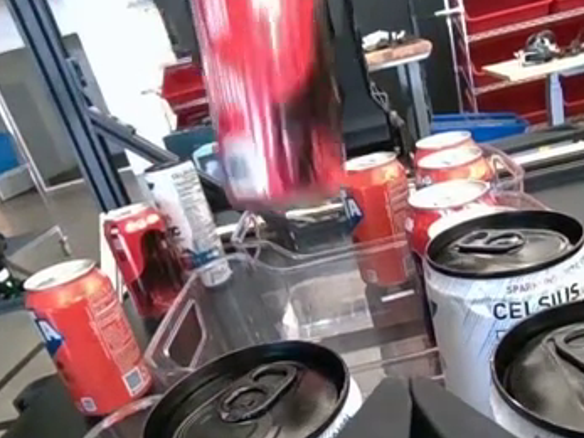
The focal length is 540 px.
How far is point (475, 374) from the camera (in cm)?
18.4
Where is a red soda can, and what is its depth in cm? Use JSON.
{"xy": [145, 253], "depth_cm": 59.6}
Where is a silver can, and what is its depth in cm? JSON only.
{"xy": [512, 261], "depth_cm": 17.4}
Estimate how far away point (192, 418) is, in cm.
13.8
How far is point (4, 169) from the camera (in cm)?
410.3
